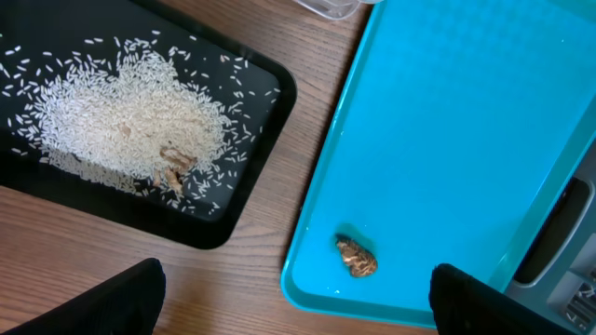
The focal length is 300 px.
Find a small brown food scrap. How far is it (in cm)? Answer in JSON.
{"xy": [358, 260], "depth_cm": 33.0}
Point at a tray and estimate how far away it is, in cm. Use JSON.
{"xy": [460, 138], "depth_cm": 33.3}
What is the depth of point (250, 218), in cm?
32.7
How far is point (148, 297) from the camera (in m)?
0.086
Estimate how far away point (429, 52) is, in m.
0.298
